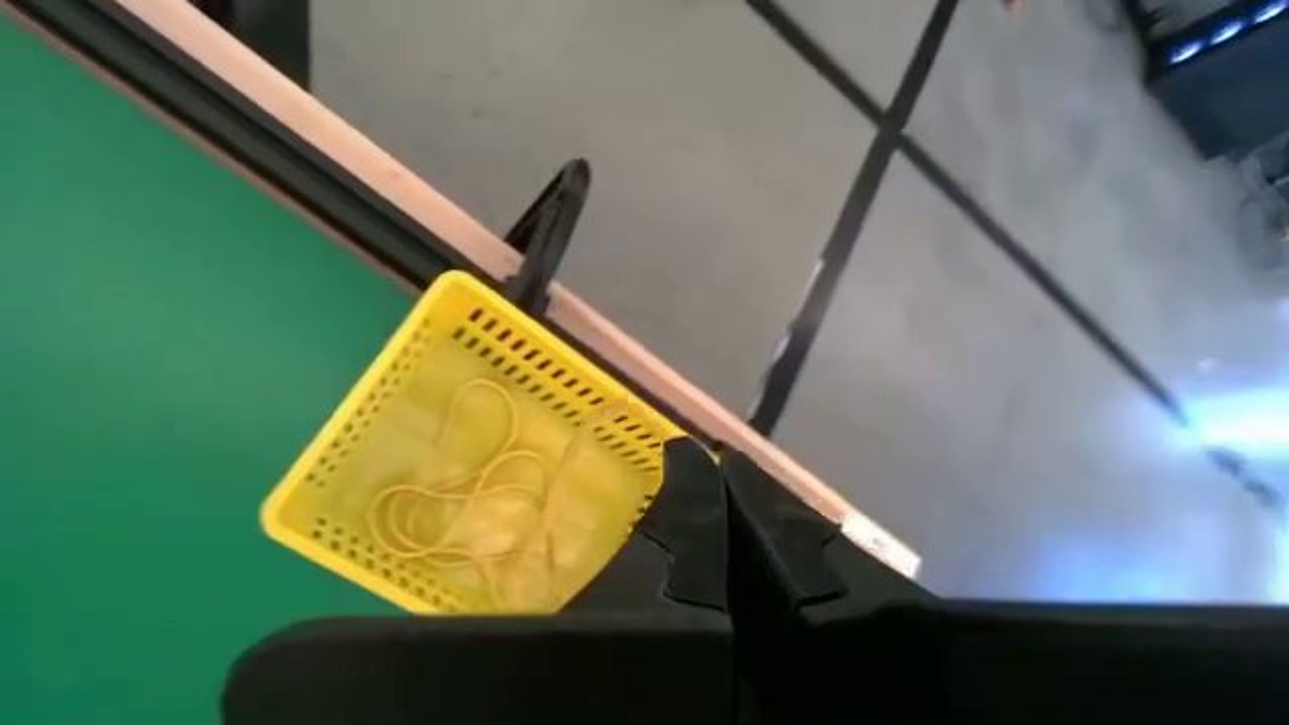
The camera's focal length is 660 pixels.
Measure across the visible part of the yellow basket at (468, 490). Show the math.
Actual span ~ 11.1 cm
Opposite edges: (386, 598), (573, 350)
Span in the image = sqrt((573 - 386)**2 + (598 - 350)**2) = 311 px
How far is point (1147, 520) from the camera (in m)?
1.966
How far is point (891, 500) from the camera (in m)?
1.506
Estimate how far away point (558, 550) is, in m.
0.303
